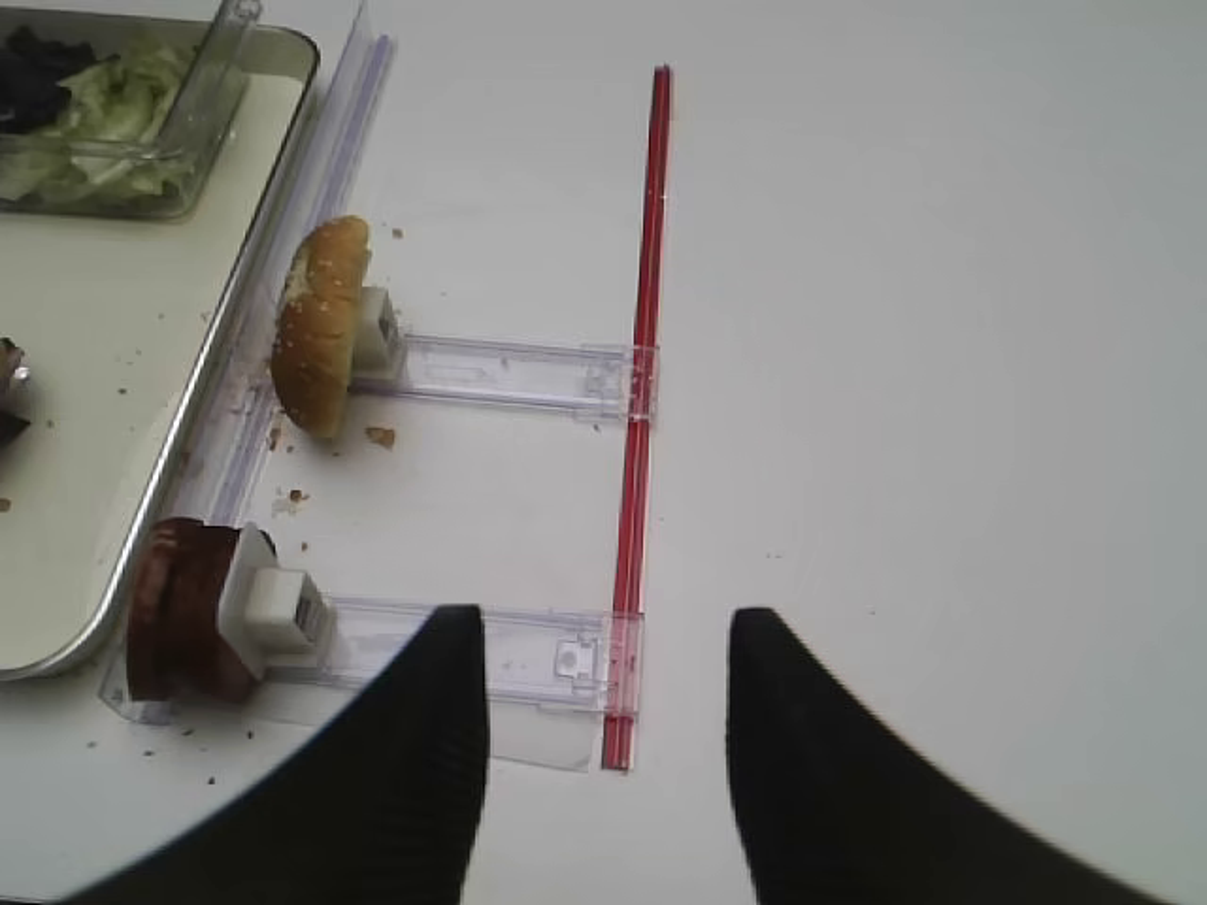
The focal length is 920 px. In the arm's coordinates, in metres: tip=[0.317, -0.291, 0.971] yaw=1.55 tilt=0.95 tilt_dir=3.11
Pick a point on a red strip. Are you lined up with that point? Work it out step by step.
Red strip: pixel (630, 547)
Spot straight below the gripper: (595, 890)
Offset right in the picture: about 0.014 m
Offset up in the picture: about 0.124 m
Picture right, in the arm's axes = (cos(yaw), sin(yaw)) = (cos(1.55), sin(1.55)) = (0.021, 1.000)
Picture up, in the arm's axes = (-sin(yaw), cos(yaw)) = (-1.000, 0.021)
Move = offset right * picture right + offset up * picture up = 0.014 * (0.021, 1.000) + 0.124 * (-1.000, 0.021) = (-0.124, 0.017) m
Target = tip + move = (0.317, -0.291) + (-0.124, 0.017) = (0.193, -0.274) m
Distance to move = sqrt((-0.124)^2 + 0.017^2) = 0.125 m
Lined up (within 0.02 m)? 0.125 >= 0.02, so no
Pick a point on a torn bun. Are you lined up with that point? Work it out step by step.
Torn bun: pixel (321, 306)
Spot straight below the gripper: (595, 890)
Offset right in the picture: about -0.102 m
Offset up in the picture: about 0.184 m
Picture right, in the arm's axes = (cos(yaw), sin(yaw)) = (cos(1.55), sin(1.55)) = (0.021, 1.000)
Picture up, in the arm's axes = (-sin(yaw), cos(yaw)) = (-1.000, 0.021)
Move = offset right * picture right + offset up * picture up = -0.102 * (0.021, 1.000) + 0.184 * (-1.000, 0.021) = (-0.186, -0.098) m
Target = tip + move = (0.317, -0.291) + (-0.186, -0.098) = (0.131, -0.389) m
Distance to move = sqrt((-0.186)^2 + (-0.098)^2) = 0.210 m
Lined up (within 0.02 m)? 0.210 >= 0.02, so no
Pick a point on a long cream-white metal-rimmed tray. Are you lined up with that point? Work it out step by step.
Long cream-white metal-rimmed tray: pixel (119, 310)
Spot straight below the gripper: (595, 890)
Offset right in the picture: about -0.219 m
Offset up in the picture: about 0.238 m
Picture right, in the arm's axes = (cos(yaw), sin(yaw)) = (cos(1.55), sin(1.55)) = (0.021, 1.000)
Picture up, in the arm's axes = (-sin(yaw), cos(yaw)) = (-1.000, 0.021)
Move = offset right * picture right + offset up * picture up = -0.219 * (0.021, 1.000) + 0.238 * (-1.000, 0.021) = (-0.243, -0.214) m
Target = tip + move = (0.317, -0.291) + (-0.243, -0.214) = (0.074, -0.505) m
Distance to move = sqrt((-0.243)^2 + (-0.214)^2) = 0.324 m
Lined up (within 0.02 m)? 0.324 >= 0.02, so no
